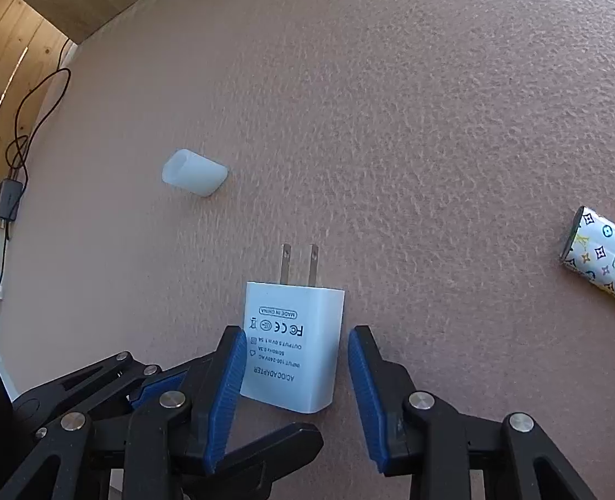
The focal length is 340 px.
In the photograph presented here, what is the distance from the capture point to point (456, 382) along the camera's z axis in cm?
10.9

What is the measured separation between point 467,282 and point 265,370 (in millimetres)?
82

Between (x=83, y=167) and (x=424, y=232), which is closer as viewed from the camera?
(x=424, y=232)

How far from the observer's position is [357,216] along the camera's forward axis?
0.455 feet

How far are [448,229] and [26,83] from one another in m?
0.73

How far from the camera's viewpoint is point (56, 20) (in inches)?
14.26

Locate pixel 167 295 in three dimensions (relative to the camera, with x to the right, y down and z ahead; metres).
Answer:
(-0.081, 0.027, 0.185)

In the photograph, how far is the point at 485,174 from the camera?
11.6 centimetres

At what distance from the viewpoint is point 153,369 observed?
136mm

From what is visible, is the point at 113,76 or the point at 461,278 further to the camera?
the point at 113,76

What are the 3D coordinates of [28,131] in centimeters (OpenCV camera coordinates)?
(-52.7, -22.7, 45.5)

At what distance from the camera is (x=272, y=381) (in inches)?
4.76

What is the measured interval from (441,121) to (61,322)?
34.3 centimetres

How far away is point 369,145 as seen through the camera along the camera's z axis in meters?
0.14

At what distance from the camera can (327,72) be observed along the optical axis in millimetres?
157

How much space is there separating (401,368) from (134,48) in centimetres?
38.0

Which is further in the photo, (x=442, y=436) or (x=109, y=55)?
(x=109, y=55)

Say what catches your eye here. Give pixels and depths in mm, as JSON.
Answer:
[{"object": "white AC adapter", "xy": [294, 344], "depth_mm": 118}, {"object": "white translucent cap", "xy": [195, 172], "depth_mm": 161}, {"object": "pink textured mat", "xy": [404, 114], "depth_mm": 135}]
